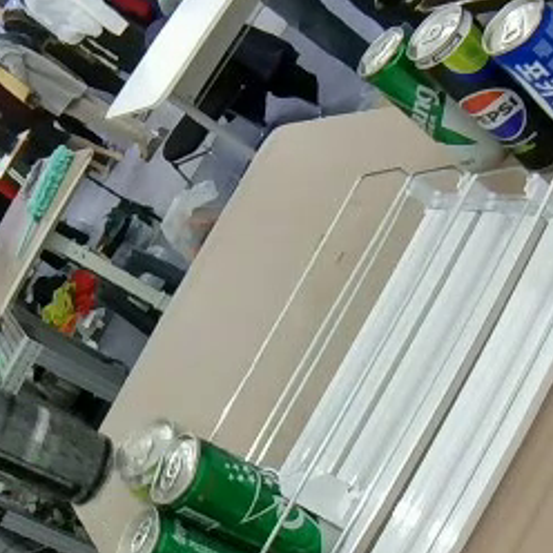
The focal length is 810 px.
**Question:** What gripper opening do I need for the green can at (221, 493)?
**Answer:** 4.9 centimeters

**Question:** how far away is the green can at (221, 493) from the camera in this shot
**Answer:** 50.9 centimeters

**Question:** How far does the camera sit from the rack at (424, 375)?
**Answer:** 57.2 centimeters

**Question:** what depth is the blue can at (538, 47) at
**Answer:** 43.0 centimeters

